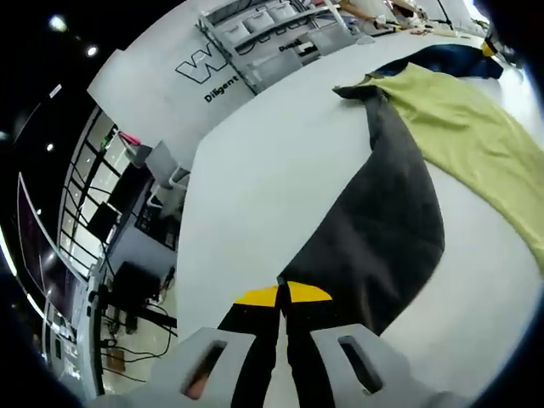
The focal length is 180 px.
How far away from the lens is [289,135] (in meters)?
0.312

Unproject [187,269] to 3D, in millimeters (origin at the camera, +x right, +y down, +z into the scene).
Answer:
(-139, 103, 244)

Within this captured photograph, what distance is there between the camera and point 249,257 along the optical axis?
190mm

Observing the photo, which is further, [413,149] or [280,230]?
[280,230]

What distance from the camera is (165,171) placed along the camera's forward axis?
5.405 feet

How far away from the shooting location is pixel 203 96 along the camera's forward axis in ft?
6.452

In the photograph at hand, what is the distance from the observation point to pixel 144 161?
163.2 cm

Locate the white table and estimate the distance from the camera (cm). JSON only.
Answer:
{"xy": [255, 170], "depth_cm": 30.0}

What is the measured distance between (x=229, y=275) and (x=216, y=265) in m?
0.032

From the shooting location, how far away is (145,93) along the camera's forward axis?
1558 mm

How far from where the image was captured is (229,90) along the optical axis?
205.0 cm

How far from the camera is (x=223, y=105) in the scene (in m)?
2.142

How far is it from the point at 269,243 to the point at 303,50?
8.322 feet

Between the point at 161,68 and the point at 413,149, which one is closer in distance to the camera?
the point at 413,149

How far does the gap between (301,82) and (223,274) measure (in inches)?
25.09

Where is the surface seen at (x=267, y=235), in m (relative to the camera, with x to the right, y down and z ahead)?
(-0.010, 0.034, 0.196)

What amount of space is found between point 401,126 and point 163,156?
1994 millimetres

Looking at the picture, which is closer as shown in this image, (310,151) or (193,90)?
(310,151)
